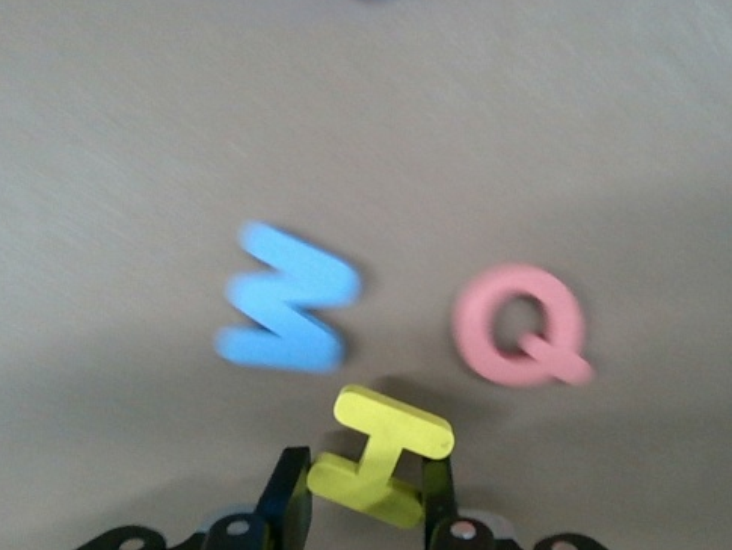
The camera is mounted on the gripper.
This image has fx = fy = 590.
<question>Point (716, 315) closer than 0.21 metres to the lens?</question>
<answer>Yes.</answer>
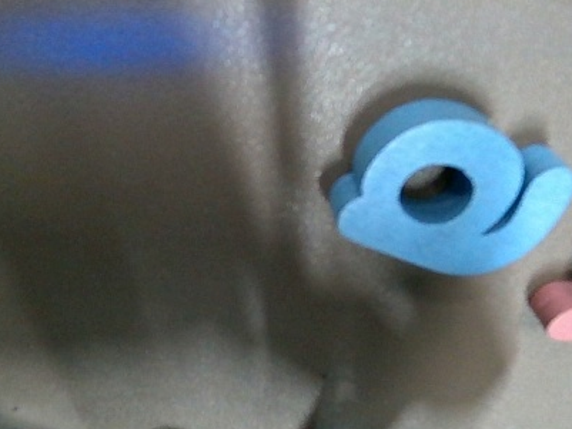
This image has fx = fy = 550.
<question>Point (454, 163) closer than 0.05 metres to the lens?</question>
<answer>No.</answer>
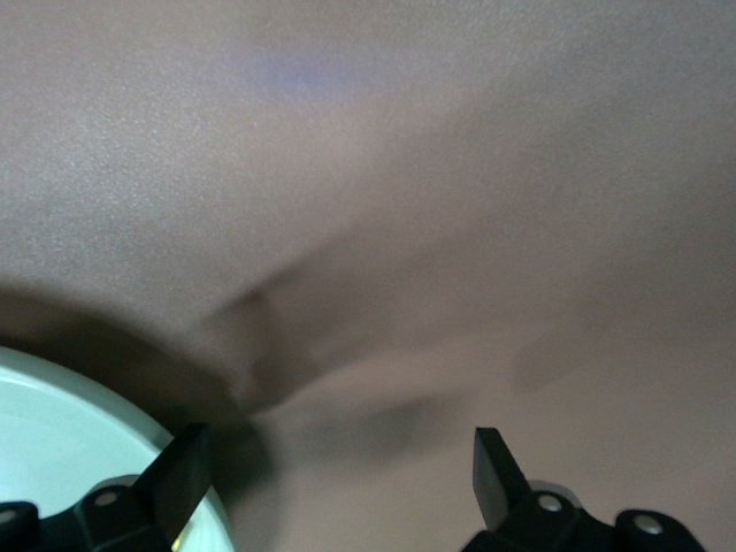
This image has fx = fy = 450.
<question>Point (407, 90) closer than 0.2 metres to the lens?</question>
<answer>Yes.</answer>
